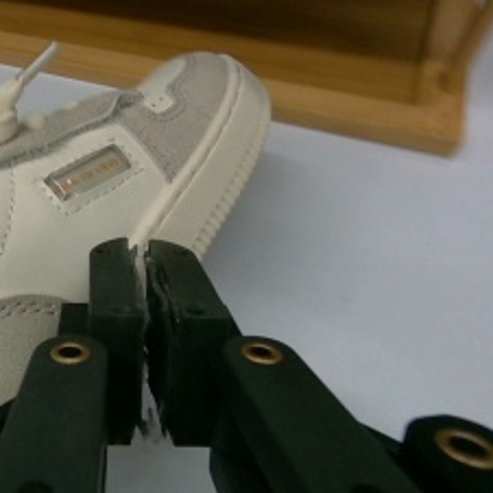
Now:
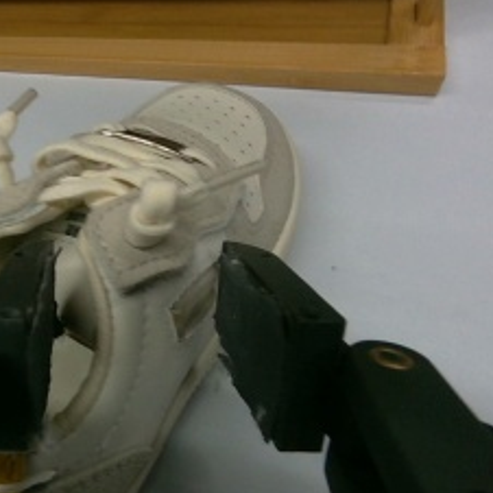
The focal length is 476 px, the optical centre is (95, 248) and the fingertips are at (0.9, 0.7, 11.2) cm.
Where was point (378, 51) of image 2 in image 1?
[405, 110]
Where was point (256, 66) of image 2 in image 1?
[292, 107]
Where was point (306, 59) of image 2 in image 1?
[339, 108]
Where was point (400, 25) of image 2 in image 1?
[427, 89]
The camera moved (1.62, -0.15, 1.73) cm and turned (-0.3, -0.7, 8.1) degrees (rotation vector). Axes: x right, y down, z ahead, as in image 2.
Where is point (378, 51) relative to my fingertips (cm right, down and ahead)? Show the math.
Same point in image 1: (405, 110)
Lens distortion: small
Without the rotation = (405, 110) rotated by (0.3, 0.7, -8.1) degrees = (391, 63)
Disparity in x = 391 - 378 = 13 px
Pixels from centre = 391 - 95 = 296 px
Depth = (focal length × move right - pixels from centre × move ahead) / disparity = (476 × 1.62 - 296 × 1.73) / 13 = (771.12 - 512.08) / 13 = 259.04 / 13 = 19.9 cm
Right of the camera ≈ 12.0 cm
Down from the camera ≈ -8.3 cm
From the fingertips = (right, down, depth) - fingertips = (12.0, -8.3, 19.9) - (0.9, 0.7, 11.2) = (11.1, -9.0, 8.7) cm
Would closing now pinch that exact spot? no
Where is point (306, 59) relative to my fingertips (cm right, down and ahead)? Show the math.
Same point in image 1: (339, 108)
Lens distortion: small
Without the rotation = (339, 108) rotated by (0.3, 0.7, -8.1) degrees = (324, 71)
Disparity in x = 324 - 306 = 18 px
Pixels from centre = 324 - 95 = 229 px
Depth = (focal length × move right - pixels from centre × move ahead) / disparity = (476 × 1.62 - 229 × 1.73) / 18 = (771.12 - 396.17) / 18 = 374.95 / 18 = 20.8 cm
Right of the camera = (x - centre x) × depth / focal length = (306 - 95) × 20.8 / 476 = 9.2 cm
Down from the camera = (y - centre y) × depth / focal length = (59 - 248) × 20.8 / 476 = -8.3 cm
From the fingertips = (right, down, depth) - fingertips = (9.2, -8.3, 20.8) - (0.9, 0.7, 11.2) = (8.3, -9.0, 9.6) cm
Would closing now pinch that exact spot? no
